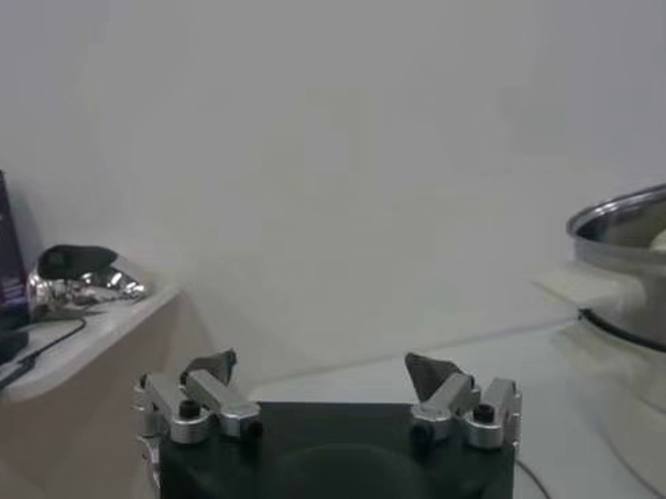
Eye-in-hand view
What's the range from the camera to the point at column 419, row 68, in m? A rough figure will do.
around 0.66 metres
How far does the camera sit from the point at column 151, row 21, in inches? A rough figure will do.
around 27 inches
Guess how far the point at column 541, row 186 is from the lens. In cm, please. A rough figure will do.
around 68 centimetres
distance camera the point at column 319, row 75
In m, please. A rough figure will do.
around 0.67 metres
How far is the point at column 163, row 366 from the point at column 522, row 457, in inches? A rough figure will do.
around 24 inches
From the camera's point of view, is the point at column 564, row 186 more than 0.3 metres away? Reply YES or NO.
YES
